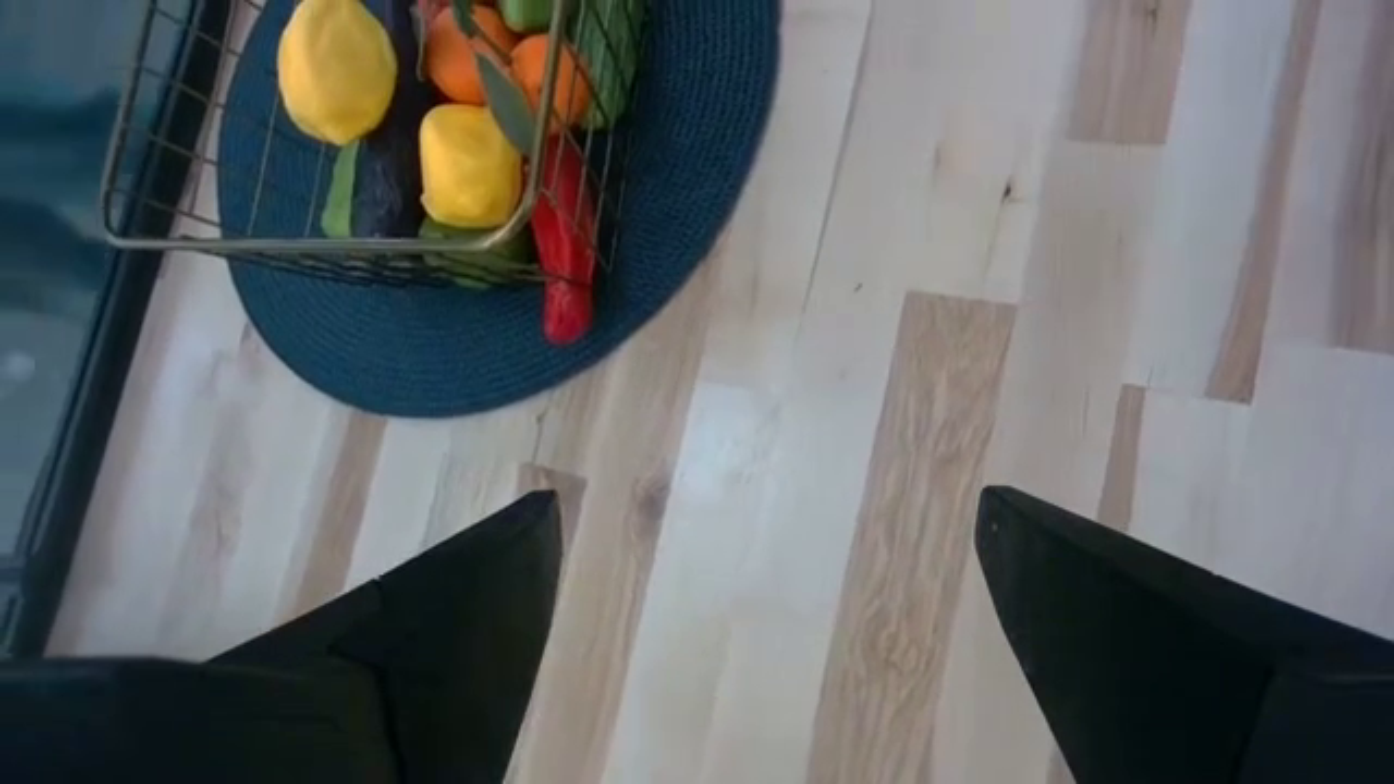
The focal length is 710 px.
Should the operator aim the camera further left or right to frame the produce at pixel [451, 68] in the middle? -> left
If you read the photo like a line of English text, does the yellow lemon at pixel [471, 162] come after or before the middle? -> before
